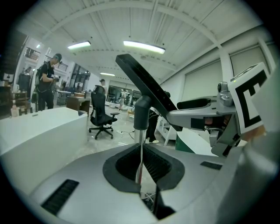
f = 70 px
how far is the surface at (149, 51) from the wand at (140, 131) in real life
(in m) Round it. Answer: 2.8
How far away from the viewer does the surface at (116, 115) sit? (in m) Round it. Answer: 3.3
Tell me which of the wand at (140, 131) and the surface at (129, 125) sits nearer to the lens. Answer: wand at (140, 131)
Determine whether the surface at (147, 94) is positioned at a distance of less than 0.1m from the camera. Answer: No
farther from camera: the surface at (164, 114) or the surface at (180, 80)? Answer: surface at (180, 80)
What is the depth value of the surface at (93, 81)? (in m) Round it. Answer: 4.0
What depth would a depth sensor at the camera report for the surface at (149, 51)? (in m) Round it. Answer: 1.9
